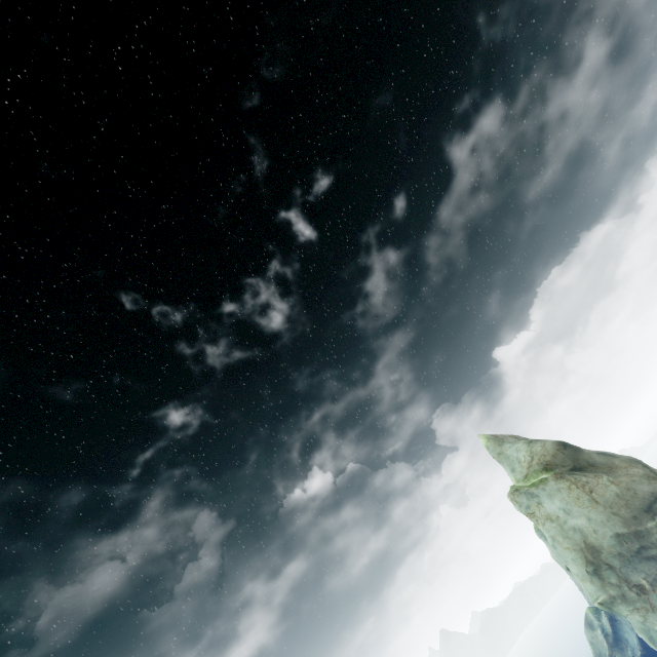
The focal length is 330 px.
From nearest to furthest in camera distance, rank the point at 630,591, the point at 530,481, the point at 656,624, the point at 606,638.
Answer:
the point at 656,624
the point at 630,591
the point at 530,481
the point at 606,638

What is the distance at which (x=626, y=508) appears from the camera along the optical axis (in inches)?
1159

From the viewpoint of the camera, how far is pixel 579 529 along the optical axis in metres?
30.8

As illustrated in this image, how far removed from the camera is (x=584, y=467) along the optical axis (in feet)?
112

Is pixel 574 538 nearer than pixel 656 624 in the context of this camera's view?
No

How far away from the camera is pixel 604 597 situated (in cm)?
2809

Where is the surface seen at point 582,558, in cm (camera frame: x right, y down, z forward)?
(2302, 2088, 2977)

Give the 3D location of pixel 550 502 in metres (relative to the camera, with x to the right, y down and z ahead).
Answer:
(22.52, 17.63, 33.28)

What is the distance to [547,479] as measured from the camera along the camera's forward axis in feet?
112

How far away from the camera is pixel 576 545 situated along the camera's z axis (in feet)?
99.4

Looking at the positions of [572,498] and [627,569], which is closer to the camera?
[627,569]

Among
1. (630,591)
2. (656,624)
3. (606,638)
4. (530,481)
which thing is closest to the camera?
(656,624)

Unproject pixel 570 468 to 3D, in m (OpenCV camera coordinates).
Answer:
(25.23, 14.62, 34.28)

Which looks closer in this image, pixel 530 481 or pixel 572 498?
pixel 572 498

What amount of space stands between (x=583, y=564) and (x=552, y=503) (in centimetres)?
502

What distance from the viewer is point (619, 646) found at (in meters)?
37.8

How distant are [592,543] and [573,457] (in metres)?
8.00

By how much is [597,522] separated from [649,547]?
11.3ft

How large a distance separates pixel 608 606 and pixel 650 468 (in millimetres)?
12828

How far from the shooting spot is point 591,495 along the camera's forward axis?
102 ft

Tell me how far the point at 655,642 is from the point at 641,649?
14.6 meters

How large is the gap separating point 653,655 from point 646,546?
20.4 m

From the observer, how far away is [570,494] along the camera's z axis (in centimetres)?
3234
